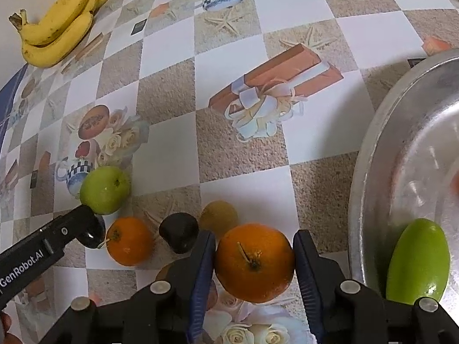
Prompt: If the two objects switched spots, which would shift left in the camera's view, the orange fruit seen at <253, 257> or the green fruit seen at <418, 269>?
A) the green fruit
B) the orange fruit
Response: A

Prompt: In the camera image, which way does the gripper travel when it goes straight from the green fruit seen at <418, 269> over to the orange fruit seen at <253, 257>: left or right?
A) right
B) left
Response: B

